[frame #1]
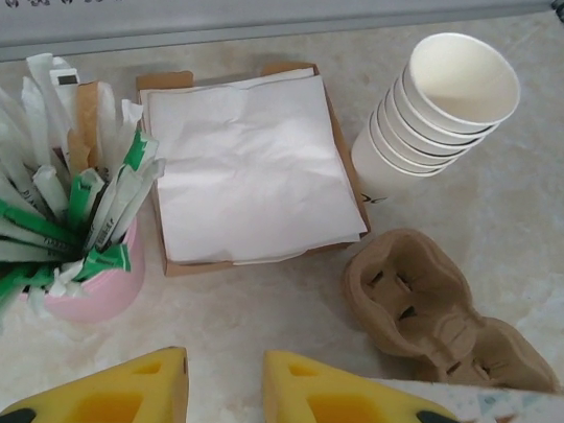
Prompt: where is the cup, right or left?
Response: right

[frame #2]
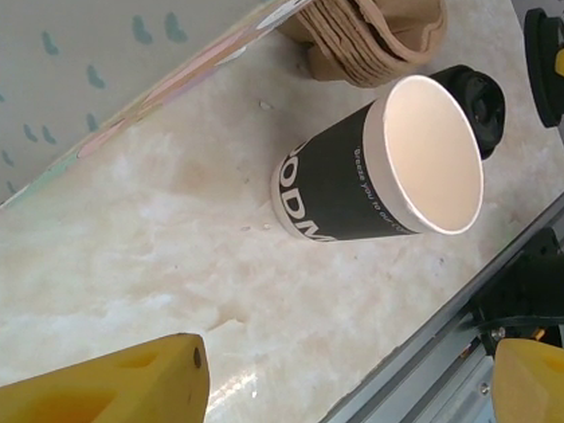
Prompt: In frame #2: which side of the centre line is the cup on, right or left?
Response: right

